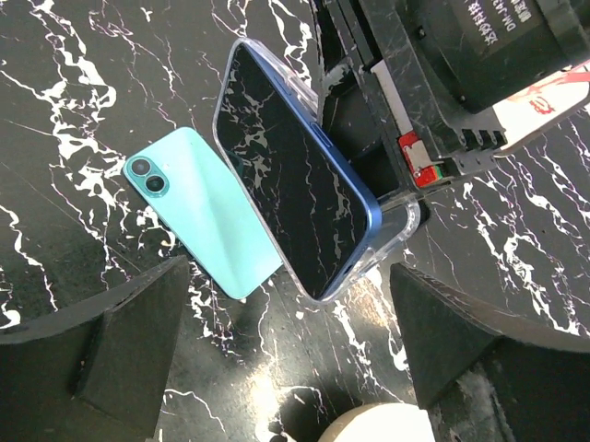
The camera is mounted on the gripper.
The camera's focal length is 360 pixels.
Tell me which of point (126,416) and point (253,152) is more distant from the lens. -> point (253,152)
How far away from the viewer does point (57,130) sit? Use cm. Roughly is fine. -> 29
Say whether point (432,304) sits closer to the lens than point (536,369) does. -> No
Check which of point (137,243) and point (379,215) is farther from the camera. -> point (137,243)
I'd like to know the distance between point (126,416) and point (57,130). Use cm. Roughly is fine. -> 27
